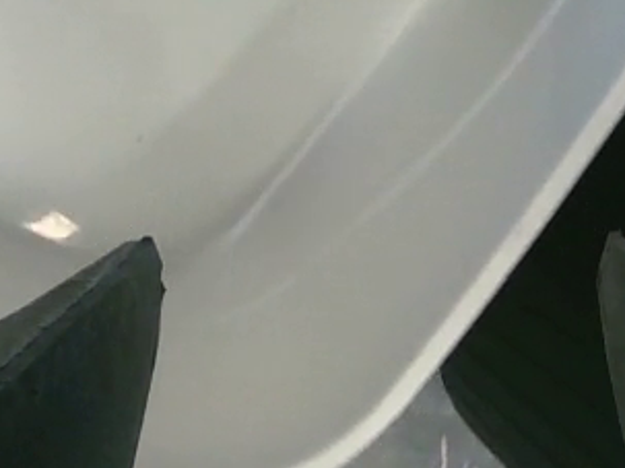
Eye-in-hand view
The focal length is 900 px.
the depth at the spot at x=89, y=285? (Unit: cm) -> Around 12.2 cm.
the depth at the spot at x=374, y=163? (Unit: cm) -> Around 28.7 cm.
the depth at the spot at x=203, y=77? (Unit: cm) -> Around 27.3 cm.
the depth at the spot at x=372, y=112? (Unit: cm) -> Around 29.4 cm.
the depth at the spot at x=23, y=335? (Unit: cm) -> Around 10.6 cm.
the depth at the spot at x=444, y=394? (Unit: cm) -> Around 36.4 cm.
